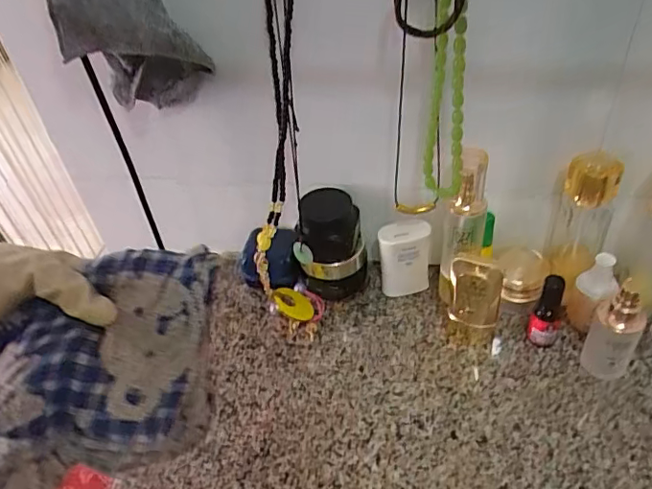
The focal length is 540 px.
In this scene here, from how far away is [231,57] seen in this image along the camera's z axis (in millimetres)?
491

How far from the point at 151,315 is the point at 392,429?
0.263 metres

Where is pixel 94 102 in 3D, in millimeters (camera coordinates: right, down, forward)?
(-227, -139, 531)

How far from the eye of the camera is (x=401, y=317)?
2.017 feet

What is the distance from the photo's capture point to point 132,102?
0.524 m

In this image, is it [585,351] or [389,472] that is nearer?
[389,472]

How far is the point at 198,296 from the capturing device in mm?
385

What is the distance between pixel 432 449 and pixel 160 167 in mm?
438

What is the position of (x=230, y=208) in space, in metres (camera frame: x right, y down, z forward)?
(-0.117, -0.044, 0.662)

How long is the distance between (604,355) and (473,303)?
132 millimetres

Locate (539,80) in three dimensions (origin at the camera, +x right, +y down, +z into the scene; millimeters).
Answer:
(208, -160, 524)

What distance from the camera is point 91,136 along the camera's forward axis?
1.888 feet

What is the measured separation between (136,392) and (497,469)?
31.7 cm

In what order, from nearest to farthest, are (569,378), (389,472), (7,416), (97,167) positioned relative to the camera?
(7,416), (389,472), (569,378), (97,167)

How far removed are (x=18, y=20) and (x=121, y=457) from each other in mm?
398

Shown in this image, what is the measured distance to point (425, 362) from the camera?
1.857 ft

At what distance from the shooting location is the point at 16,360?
0.351 meters

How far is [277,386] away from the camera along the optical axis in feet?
1.841

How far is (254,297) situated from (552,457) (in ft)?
1.181

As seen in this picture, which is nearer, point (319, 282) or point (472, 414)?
point (472, 414)

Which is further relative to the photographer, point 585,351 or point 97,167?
point 97,167

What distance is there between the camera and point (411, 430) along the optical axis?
51.1 cm

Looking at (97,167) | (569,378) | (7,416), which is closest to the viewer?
(7,416)
